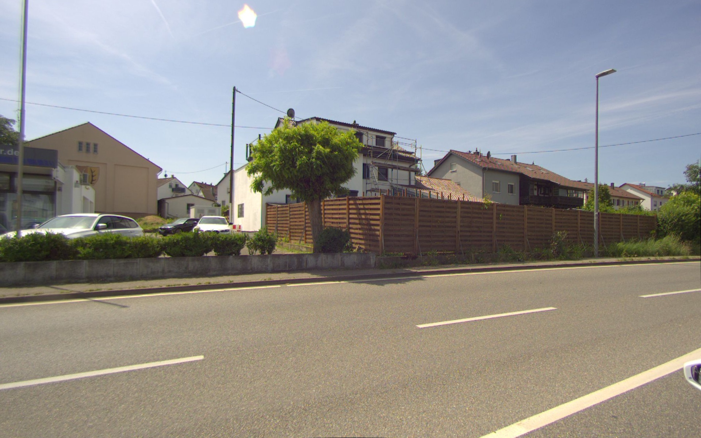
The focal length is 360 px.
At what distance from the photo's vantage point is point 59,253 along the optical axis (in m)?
7.86

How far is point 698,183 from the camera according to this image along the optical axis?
2507 centimetres

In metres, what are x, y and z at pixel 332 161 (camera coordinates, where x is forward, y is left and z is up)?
(10.48, 0.62, 1.67)

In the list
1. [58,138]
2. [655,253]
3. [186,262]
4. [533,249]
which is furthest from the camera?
[58,138]

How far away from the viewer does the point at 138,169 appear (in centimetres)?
4801

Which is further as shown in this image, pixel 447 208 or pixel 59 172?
pixel 59 172

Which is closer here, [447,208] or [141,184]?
[447,208]

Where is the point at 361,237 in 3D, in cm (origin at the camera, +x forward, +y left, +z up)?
(1202, -27, -50)

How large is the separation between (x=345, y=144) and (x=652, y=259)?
46.4ft

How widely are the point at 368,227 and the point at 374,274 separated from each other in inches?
96.5

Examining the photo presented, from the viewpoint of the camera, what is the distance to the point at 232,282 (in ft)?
26.0

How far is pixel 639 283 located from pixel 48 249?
14052mm

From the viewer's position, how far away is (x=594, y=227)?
56.7ft

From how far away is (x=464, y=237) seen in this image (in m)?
13.0

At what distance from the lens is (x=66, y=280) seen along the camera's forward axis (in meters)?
7.66

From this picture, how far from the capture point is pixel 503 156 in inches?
1978

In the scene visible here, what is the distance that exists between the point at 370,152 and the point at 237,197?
1125 cm

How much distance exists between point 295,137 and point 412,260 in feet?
16.8

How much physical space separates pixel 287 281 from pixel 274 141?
151 inches

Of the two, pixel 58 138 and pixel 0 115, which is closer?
pixel 0 115

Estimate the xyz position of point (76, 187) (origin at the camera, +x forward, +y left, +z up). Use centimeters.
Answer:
(1967, 1513, 180)

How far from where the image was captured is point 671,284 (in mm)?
9173

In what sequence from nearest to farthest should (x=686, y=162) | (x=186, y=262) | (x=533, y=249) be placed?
(x=186, y=262) → (x=533, y=249) → (x=686, y=162)
